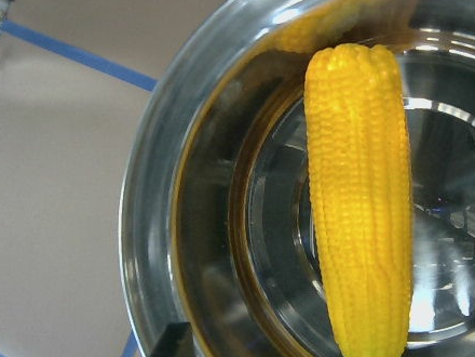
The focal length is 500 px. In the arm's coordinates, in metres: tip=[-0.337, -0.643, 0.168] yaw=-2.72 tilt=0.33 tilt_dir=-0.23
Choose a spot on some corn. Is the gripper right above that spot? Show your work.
Corn: at (358, 150)
Going straight down, the gripper lands at: (373, 288)
Gap right in the picture ≈ -0.004 m
Gap up in the picture ≈ 0.064 m
Picture right, in the arm's axes = (cos(yaw), sin(yaw)) = (cos(-2.72), sin(-2.72)) = (-0.912, -0.409)
Picture up, in the arm's axes = (-sin(yaw), cos(yaw)) = (0.409, -0.912)
Move = gap right * picture right + gap up * picture up = -0.004 * (-0.912, -0.409) + 0.064 * (0.409, -0.912) = (0.030, -0.057) m
Goal = tip + move = (-0.337, -0.643) + (0.030, -0.057) = (-0.307, -0.700) m
Length of the move = sqrt(0.030^2 + (-0.057)^2) = 0.064 m
Lined up (within 0.02 m)? 0.064 >= 0.02, so no
